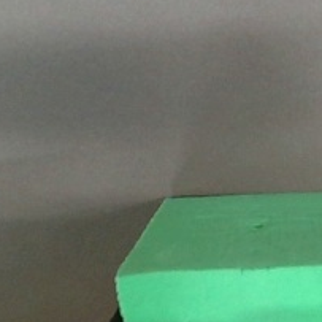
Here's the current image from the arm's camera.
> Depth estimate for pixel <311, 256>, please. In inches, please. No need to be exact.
5 in from the camera.
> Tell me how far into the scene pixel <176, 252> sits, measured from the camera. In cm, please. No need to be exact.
15 cm or so.
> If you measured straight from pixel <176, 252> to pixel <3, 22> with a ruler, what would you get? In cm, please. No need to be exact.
Roughly 9 cm.
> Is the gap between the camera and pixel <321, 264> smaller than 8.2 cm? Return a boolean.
false
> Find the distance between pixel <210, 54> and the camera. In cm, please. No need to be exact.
Close to 18 cm.
